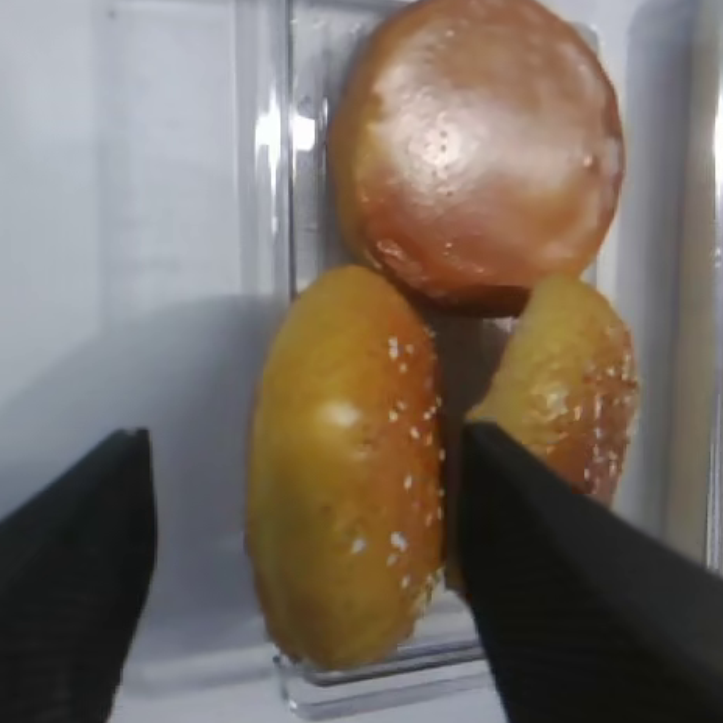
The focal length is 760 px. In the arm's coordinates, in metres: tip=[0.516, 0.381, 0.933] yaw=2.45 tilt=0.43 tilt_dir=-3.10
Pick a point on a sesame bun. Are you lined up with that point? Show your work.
Sesame bun: pixel (346, 462)
Where the gripper would land: (267, 475)
Gap right in the image ≈ 0.015 m
Gap up in the image ≈ 0.002 m
Image right, in the arm's axes = (cos(yaw), sin(yaw)) = (cos(2.45), sin(2.45)) = (-0.770, 0.638)
Image up, in the arm's axes = (-sin(yaw), cos(yaw)) = (-0.638, -0.770)
Move = gap right × image right + gap up × image up = 0.015 × (-0.770, 0.638) + 0.002 × (-0.638, -0.770) = (-0.013, 0.008) m
Goal = tip + move = (0.516, 0.381) + (-0.013, 0.008) = (0.503, 0.389) m
Distance to move = √((-0.013)² + 0.008²) = 0.015 m
Lined up (within 0.02 m)? 0.015 < 0.02, so yes
